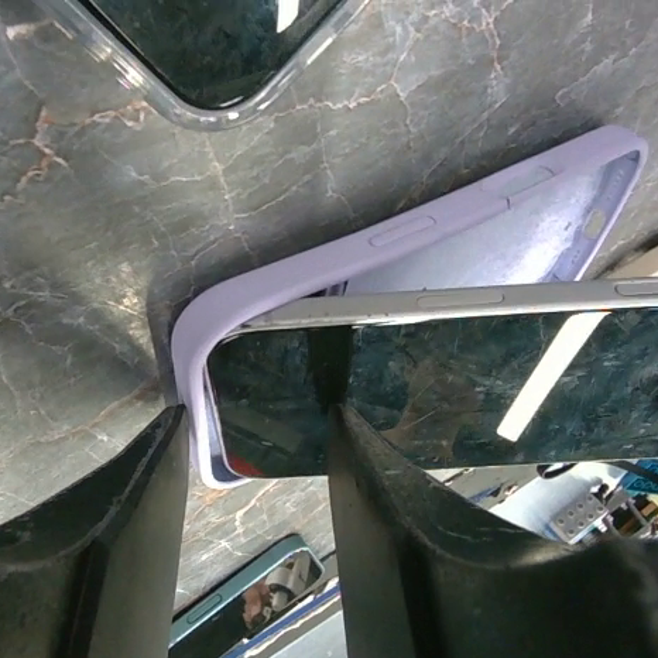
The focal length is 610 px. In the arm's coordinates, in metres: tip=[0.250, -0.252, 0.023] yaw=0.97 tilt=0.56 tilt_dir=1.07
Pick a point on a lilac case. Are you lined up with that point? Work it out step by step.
Lilac case: at (370, 261)
Where the gripper would land: (258, 417)
Gap right in the picture ≈ 0.030 m
Gap up in the picture ≈ 0.035 m
Picture right, in the arm's axes = (cos(yaw), sin(yaw)) = (cos(0.97), sin(0.97)) = (0.565, 0.825)
Picture up, in the arm's axes = (-sin(yaw), cos(yaw)) = (-0.825, 0.565)
Move = gap right × picture right + gap up × picture up = 0.030 × (0.565, 0.825) + 0.035 × (-0.825, 0.565) = (-0.012, 0.045) m
New position = tip + move = (0.250, -0.252) + (-0.012, 0.045) = (0.238, -0.207) m
Length of the move = √((-0.012)² + 0.045²) = 0.047 m
Lined up (within 0.02 m)? 0.047 ≥ 0.02, so no
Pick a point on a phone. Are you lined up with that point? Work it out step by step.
Phone: at (449, 366)
Where the gripper would land: (258, 417)
Gap right in the picture ≈ 0.037 m
Gap up in the picture ≈ 0.017 m
Picture right, in the arm's axes = (cos(yaw), sin(yaw)) = (cos(0.97), sin(0.97)) = (0.565, 0.825)
Picture up, in the arm's axes = (-sin(yaw), cos(yaw)) = (-0.825, 0.565)
Move = gap right × picture right + gap up × picture up = 0.037 × (0.565, 0.825) + 0.017 × (-0.825, 0.565) = (0.007, 0.040) m
New position = tip + move = (0.250, -0.252) + (0.007, 0.040) = (0.257, -0.212) m
Length of the move = √(0.007² + 0.040²) = 0.041 m
Lined up (within 0.02 m)? 0.041 ≥ 0.02, so no
